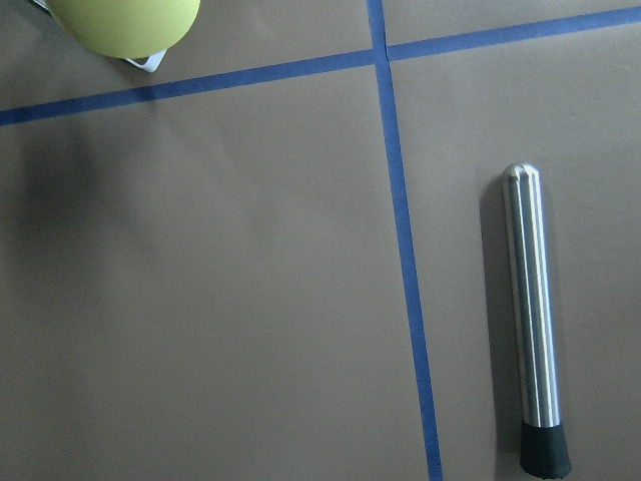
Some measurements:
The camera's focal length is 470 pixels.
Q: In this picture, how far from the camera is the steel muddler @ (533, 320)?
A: about 30.4cm
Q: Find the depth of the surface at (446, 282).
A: about 32.2cm
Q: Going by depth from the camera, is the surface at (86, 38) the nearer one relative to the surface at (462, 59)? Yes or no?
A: yes
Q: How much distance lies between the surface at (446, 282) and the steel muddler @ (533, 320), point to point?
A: about 6.0cm
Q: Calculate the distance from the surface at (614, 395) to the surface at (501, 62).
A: about 24.3cm
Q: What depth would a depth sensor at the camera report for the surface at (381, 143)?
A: about 31.4cm
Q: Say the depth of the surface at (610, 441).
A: about 33.0cm
